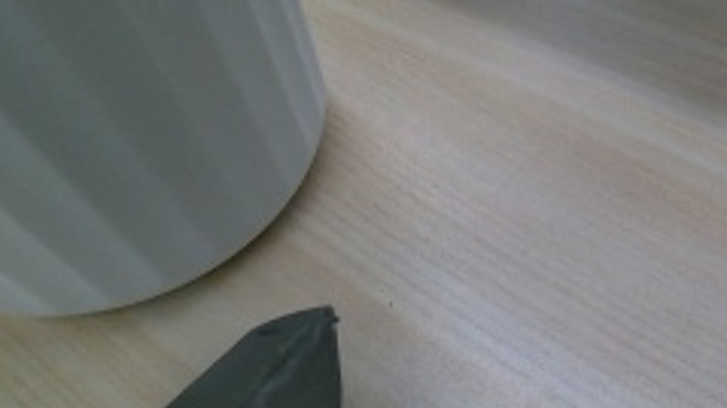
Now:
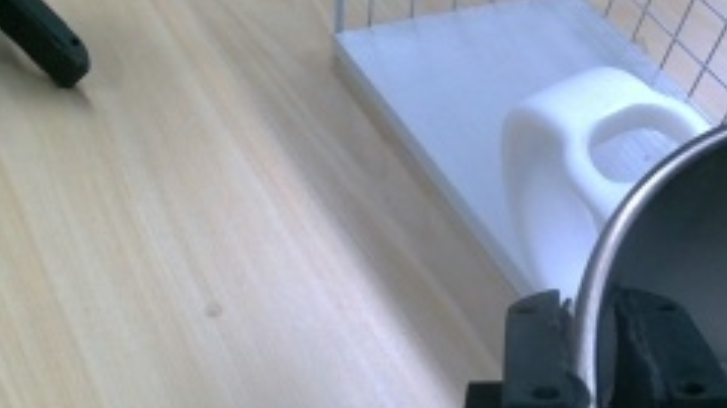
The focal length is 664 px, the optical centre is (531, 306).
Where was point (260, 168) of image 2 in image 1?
out of view
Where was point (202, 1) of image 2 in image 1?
out of view
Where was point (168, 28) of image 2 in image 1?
out of view
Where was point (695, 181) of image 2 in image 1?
moved
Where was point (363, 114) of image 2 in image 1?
out of view
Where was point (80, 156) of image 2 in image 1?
out of view
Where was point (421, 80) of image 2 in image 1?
out of view
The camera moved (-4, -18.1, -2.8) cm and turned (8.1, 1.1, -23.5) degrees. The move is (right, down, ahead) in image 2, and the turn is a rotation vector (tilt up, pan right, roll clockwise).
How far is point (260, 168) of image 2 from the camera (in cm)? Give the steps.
Same point in image 1: out of view, so can't triangulate
Depth by eye ≈ 27.8 cm
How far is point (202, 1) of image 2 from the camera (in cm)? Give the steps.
Same point in image 1: out of view, so can't triangulate
Depth by eye ≈ 33.1 cm
